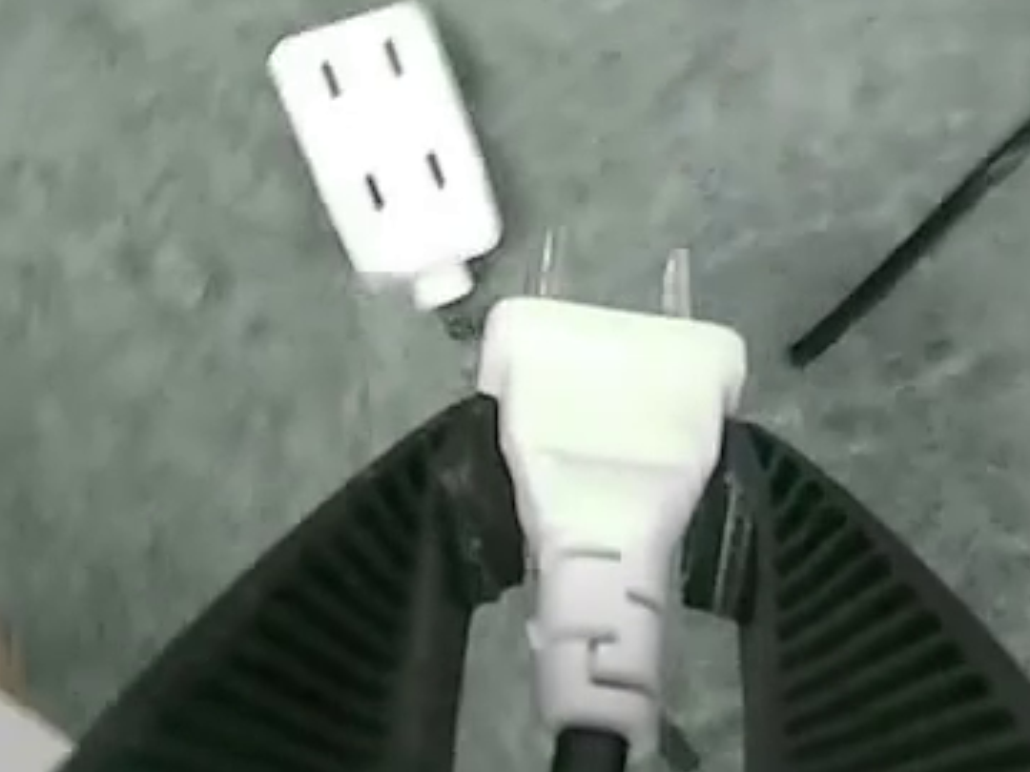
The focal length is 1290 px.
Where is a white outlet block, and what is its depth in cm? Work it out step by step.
Location: (384, 144)
Edges: (342, 22), (446, 304)
Apparent size = √((446 - 342)² + (304 - 22)²) = 301 px
Physical size ≈ 5.7 cm
Distance = focal length × physical size / apparent size = 1290 × 5.7 / 301 = 24.4 cm
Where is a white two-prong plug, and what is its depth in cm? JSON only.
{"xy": [613, 393], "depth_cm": 12.7}
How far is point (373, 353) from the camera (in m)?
0.267
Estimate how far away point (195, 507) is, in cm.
26.0
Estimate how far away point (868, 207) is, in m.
0.295
